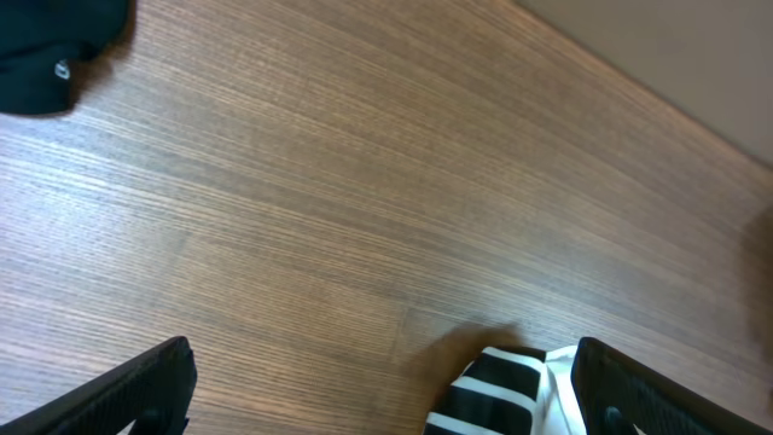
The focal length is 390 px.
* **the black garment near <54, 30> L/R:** left
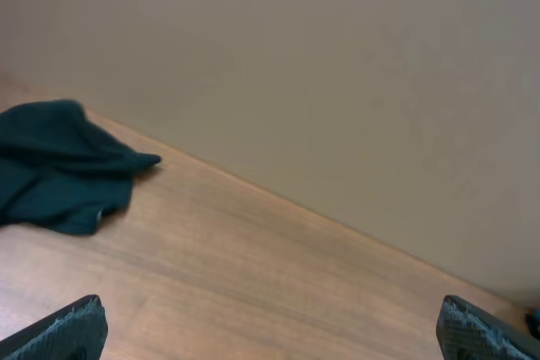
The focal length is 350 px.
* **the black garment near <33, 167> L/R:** left
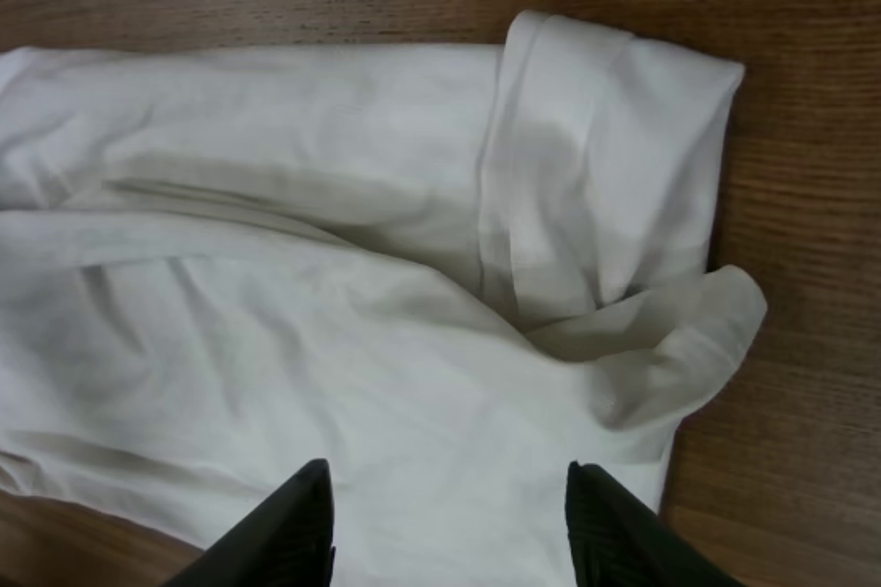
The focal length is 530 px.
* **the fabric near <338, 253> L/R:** left
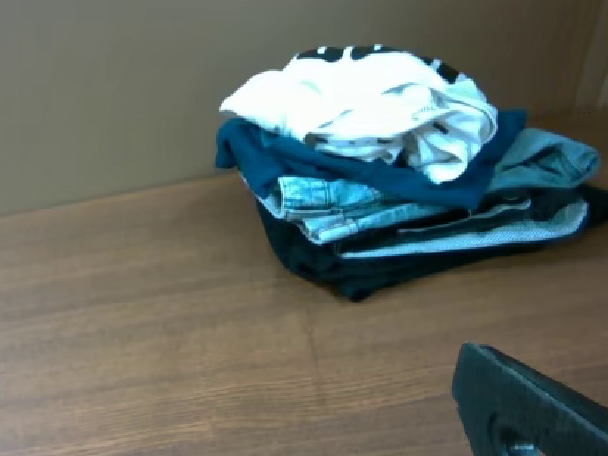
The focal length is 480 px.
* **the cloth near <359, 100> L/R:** right
